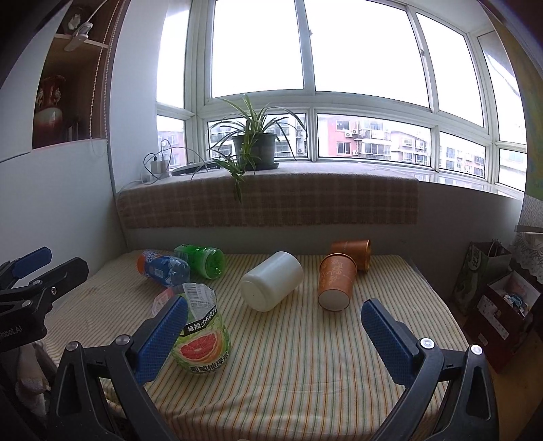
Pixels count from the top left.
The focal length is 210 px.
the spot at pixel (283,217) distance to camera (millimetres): 534
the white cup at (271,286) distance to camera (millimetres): 310
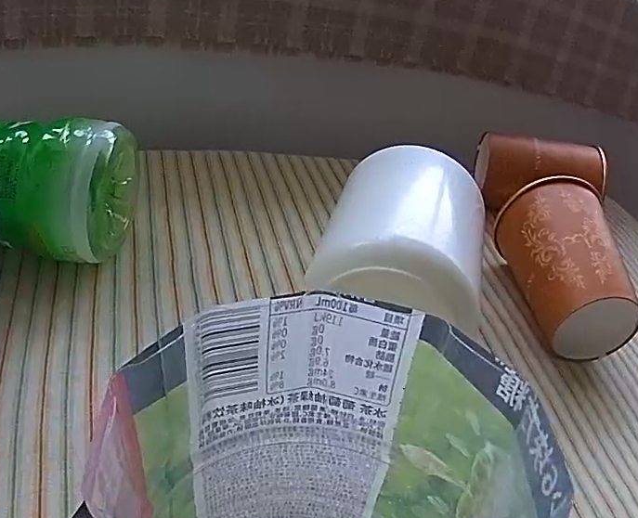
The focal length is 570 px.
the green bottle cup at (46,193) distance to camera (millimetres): 219
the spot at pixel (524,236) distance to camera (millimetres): 301
